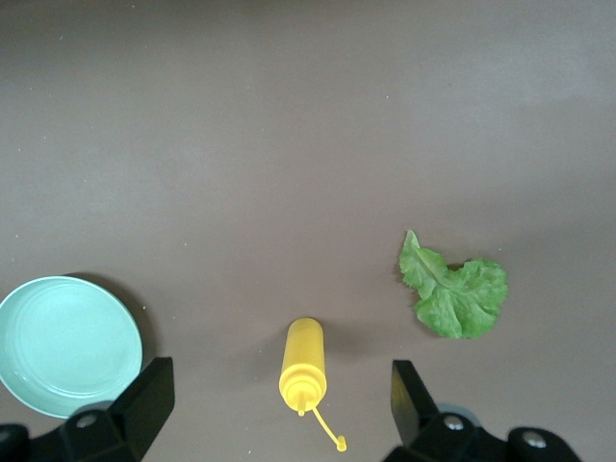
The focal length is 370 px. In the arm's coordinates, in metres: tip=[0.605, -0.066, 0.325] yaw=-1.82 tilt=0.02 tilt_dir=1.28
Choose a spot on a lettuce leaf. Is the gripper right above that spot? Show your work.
Lettuce leaf: pixel (460, 302)
Spot straight below the gripper: (304, 249)
Offset right in the image ≈ 0.205 m
Offset up in the image ≈ -0.073 m
Image right, in the arm's axes = (cos(yaw), sin(yaw)) = (cos(-1.82), sin(-1.82)) = (-0.247, -0.969)
Image up, in the arm's axes = (-sin(yaw), cos(yaw)) = (0.969, -0.247)
Move = offset right * image right + offset up * image up = 0.205 * (-0.247, -0.969) + (-0.073) * (0.969, -0.247) = (-0.121, -0.181) m
Goal = tip + move = (0.605, -0.066) + (-0.121, -0.181) = (0.484, -0.247) m
Length of the move = sqrt((-0.121)^2 + (-0.181)^2) = 0.218 m
Lined up (within 0.02 m)? 0.218 >= 0.02, so no
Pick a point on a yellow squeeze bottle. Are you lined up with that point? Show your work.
Yellow squeeze bottle: pixel (302, 377)
Spot straight below the gripper: (304, 249)
Offset right in the image ≈ 0.002 m
Offset up in the image ≈ -0.104 m
Image right, in the arm's axes = (cos(yaw), sin(yaw)) = (cos(-1.82), sin(-1.82)) = (-0.247, -0.969)
Image up, in the arm's axes = (-sin(yaw), cos(yaw)) = (0.969, -0.247)
Move = offset right * image right + offset up * image up = 0.002 * (-0.247, -0.969) + (-0.104) * (0.969, -0.247) = (-0.101, 0.024) m
Goal = tip + move = (0.605, -0.066) + (-0.101, 0.024) = (0.504, -0.042) m
Length of the move = sqrt((-0.101)^2 + 0.024^2) = 0.104 m
Lined up (within 0.02 m)? 0.104 >= 0.02, so no
